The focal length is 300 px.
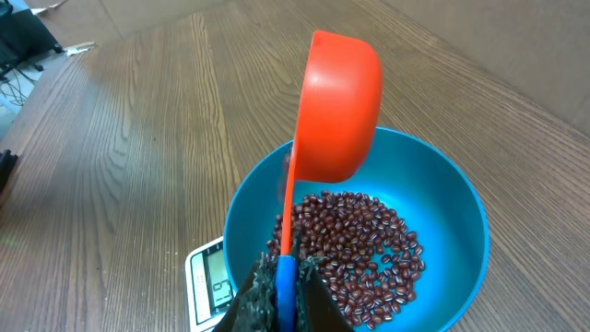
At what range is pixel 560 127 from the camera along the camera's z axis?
33.2cm

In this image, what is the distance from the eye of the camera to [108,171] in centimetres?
44.1

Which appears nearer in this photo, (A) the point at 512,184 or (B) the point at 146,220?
(A) the point at 512,184

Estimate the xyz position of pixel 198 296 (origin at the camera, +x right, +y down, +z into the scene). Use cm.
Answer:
(-8.5, 12.0, 27.1)

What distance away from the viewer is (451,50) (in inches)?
18.23

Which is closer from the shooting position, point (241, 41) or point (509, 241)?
point (509, 241)

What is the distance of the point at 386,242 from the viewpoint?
0.236 m

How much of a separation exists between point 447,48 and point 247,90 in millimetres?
327

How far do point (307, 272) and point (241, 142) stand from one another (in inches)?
13.89

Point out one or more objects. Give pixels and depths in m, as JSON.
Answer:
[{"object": "red scoop", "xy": [336, 105], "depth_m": 0.113}]

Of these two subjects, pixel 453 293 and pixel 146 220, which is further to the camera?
pixel 146 220

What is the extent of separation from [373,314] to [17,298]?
1.256ft

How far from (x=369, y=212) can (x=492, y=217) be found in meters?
0.127

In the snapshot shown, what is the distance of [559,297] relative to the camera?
23.1 cm

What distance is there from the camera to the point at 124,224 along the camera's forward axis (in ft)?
1.201

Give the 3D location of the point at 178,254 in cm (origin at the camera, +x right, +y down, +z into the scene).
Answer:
(-12.3, 9.7, 32.3)

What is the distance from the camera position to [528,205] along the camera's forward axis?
0.282 meters

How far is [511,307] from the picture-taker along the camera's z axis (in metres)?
0.232
